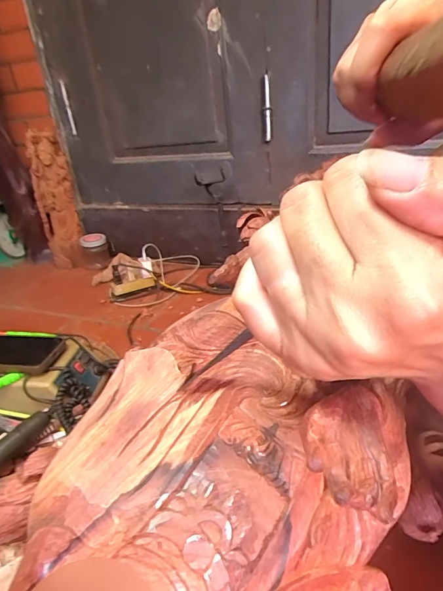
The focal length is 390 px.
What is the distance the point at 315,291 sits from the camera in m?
0.121

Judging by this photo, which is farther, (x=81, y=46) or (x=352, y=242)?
(x=81, y=46)

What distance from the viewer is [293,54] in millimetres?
794

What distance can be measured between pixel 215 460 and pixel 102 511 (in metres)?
0.048

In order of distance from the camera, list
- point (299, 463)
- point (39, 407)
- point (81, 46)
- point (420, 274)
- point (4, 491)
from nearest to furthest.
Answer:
point (420, 274), point (299, 463), point (4, 491), point (39, 407), point (81, 46)

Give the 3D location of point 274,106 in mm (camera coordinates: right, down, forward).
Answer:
(115, -412, 849)

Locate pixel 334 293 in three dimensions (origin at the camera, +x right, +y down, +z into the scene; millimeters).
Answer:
(34, 0, 116)

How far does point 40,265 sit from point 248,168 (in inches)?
25.97

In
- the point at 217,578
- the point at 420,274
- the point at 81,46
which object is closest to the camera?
the point at 420,274

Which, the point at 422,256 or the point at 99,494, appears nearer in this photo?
the point at 422,256

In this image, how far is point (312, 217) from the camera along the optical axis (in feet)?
0.392

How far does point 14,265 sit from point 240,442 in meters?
1.170

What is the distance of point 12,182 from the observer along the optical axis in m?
1.065

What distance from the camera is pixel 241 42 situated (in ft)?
2.647

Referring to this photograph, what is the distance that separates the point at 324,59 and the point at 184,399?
0.833 meters

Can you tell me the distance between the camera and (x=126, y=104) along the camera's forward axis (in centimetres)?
97.6

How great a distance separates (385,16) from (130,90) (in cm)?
89.6

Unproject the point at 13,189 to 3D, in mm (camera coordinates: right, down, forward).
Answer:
(-570, -290, 1067)

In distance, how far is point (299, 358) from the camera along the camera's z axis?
0.445ft

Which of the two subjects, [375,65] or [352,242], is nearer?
[352,242]

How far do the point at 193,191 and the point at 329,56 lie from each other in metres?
0.423

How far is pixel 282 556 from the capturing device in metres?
0.156

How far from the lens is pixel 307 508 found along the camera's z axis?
165 millimetres
